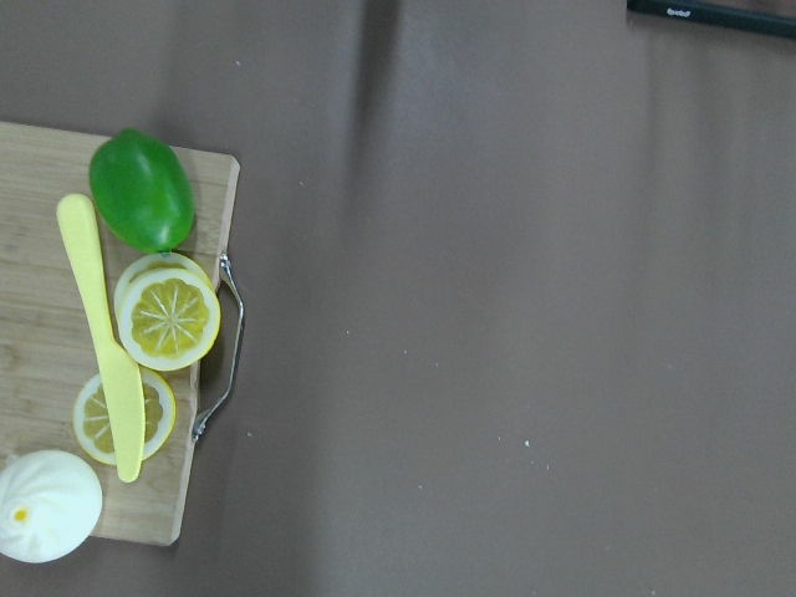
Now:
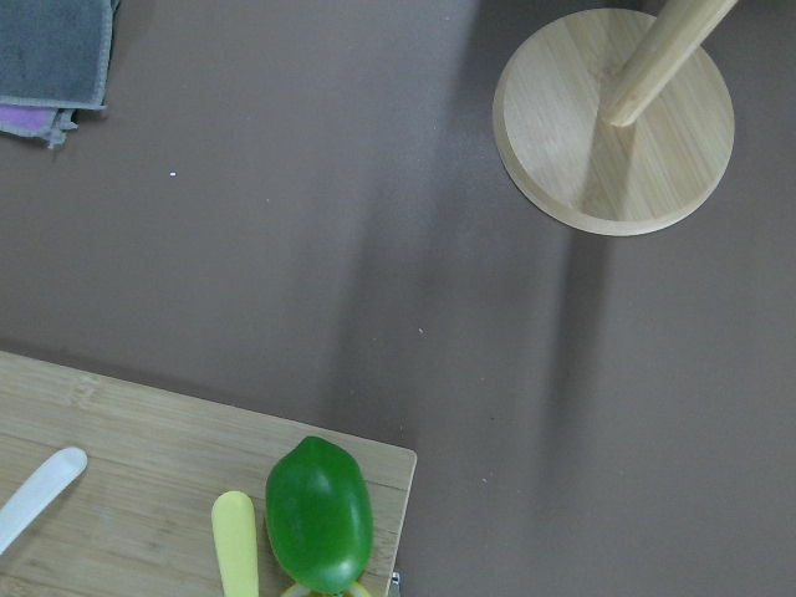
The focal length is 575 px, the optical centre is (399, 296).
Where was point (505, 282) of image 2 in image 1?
[312, 17]
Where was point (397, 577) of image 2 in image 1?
[226, 260]
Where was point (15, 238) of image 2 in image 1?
out of view
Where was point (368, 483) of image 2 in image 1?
[194, 182]
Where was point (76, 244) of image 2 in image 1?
out of view
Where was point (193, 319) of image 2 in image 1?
[31, 66]
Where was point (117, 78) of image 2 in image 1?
out of view
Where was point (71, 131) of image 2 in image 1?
out of view
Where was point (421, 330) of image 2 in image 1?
[239, 62]
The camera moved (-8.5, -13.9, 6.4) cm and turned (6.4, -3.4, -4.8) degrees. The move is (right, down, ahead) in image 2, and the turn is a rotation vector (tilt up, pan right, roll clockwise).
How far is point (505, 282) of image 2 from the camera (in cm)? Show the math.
In image 1: (312, 17)
Lens distortion: small
Corrected for the turn = (312, 17) rotated by (-6.4, 3.4, 4.8) degrees = (370, 89)
Parallax in y = 89 - 282 = -193 px
Pixels from centre = 89 - 296 = -207 px
Depth = (focal length × move down - pixels from centre × move ahead) / parallax = (575 × (-13.9) - (-207) × 6.4) / (-193) = (-7992.5 - (-1324.8)) / (-193) = -6667.7 / (-193) = 34.5 cm
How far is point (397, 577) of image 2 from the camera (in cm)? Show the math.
In image 1: (226, 260)
Lens distortion: small
Corrected for the turn = (226, 260) rotated by (-6.4, 3.4, 4.8) degrees = (264, 312)
Parallax in y = 312 - 577 = -265 px
Pixels from centre = 312 - 296 = 16 px
Depth = (focal length × move down - pixels from centre × move ahead) / parallax = (575 × (-13.9) - 16 × 6.4) / (-265) = (-7992.5 - 102.4) / (-265) = -8094.9 / (-265) = 30.5 cm
